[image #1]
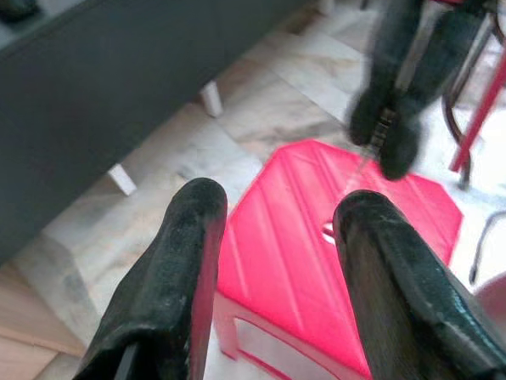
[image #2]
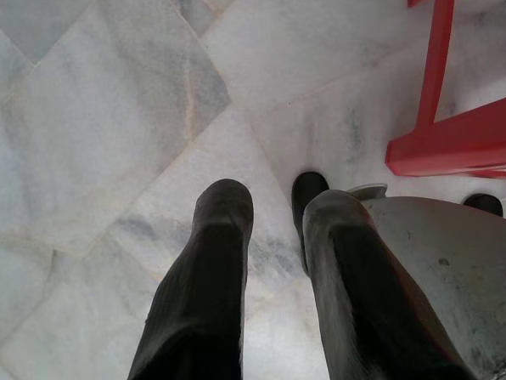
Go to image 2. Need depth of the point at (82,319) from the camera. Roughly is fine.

70 centimetres

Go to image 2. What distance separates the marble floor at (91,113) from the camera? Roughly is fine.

66 centimetres

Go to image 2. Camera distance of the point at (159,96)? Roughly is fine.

64 centimetres

